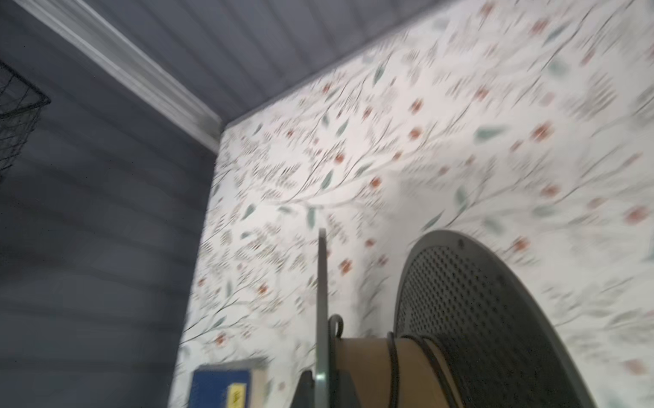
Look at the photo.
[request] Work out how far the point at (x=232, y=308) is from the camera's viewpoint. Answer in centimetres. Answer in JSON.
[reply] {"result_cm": 40.3}
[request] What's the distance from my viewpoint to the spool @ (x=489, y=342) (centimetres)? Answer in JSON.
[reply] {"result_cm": 10.3}
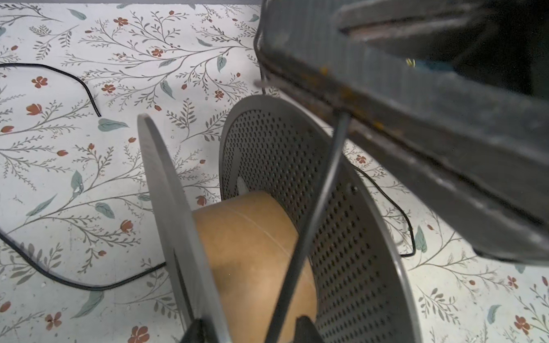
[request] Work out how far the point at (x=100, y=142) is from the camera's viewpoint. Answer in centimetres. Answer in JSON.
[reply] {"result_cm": 29.0}
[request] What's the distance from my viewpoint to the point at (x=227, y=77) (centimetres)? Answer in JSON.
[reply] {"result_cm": 39.7}
